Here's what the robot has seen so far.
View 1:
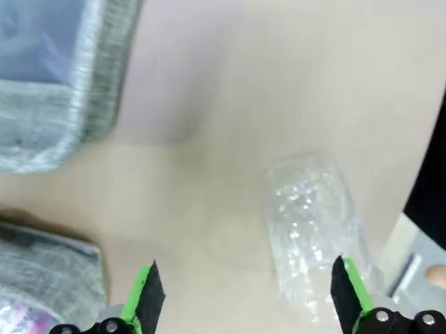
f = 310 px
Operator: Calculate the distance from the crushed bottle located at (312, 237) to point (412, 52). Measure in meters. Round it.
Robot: 0.19 m.
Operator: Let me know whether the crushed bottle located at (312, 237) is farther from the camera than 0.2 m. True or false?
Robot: True.
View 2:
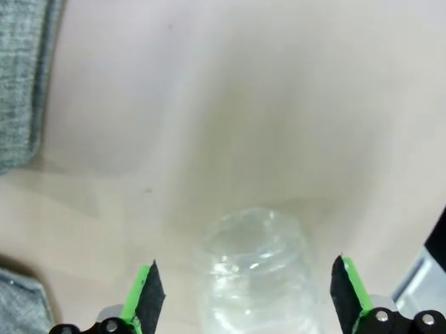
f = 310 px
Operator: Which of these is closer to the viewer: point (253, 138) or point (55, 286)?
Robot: Point (253, 138).
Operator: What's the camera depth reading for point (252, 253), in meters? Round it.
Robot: 0.19 m.
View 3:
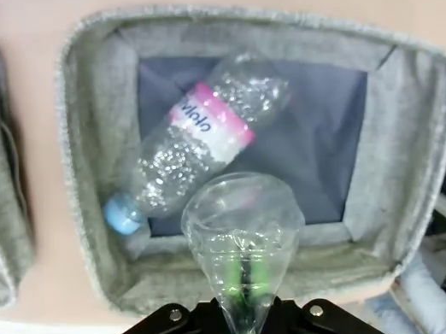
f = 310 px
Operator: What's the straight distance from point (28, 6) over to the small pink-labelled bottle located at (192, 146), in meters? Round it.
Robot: 0.18 m.
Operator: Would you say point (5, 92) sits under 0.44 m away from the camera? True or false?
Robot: True.
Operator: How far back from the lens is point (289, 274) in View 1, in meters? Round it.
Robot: 0.27 m.
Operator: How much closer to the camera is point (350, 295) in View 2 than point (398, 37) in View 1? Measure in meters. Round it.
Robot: 0.11 m.
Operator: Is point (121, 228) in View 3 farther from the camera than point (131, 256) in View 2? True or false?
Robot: True.
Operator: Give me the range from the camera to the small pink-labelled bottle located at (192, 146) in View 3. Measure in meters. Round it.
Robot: 0.21 m.
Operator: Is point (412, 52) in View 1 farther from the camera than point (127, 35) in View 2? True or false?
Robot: True.
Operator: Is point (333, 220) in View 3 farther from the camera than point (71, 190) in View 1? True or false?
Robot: True.
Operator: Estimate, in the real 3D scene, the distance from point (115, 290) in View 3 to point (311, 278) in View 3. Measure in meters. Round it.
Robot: 0.17 m.
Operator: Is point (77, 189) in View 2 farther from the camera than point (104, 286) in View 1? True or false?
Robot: False.
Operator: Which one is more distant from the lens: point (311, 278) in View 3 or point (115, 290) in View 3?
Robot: Point (311, 278) in View 3.
